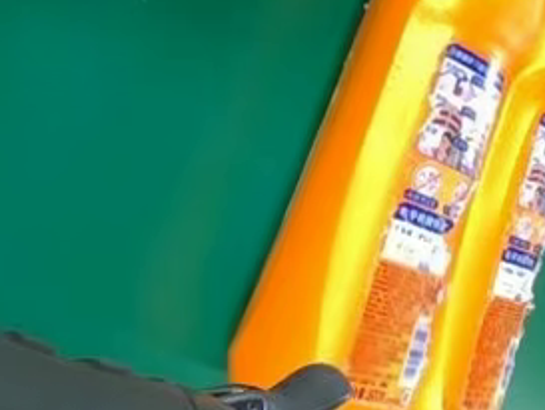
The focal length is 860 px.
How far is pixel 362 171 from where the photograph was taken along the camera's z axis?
0.351 m

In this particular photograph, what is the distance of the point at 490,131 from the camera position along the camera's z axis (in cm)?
38.5

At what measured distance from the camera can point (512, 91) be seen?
0.413m

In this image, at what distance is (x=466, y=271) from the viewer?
0.409 m

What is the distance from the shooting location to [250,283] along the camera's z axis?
391mm

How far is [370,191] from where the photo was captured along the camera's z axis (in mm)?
350

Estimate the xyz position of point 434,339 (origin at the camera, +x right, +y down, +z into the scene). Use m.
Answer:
(0.076, 0.063, 0.397)

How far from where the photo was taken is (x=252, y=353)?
0.360 metres

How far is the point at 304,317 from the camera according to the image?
348mm

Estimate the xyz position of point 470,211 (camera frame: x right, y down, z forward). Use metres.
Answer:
(0.097, 0.003, 0.411)

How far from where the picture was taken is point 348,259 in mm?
348
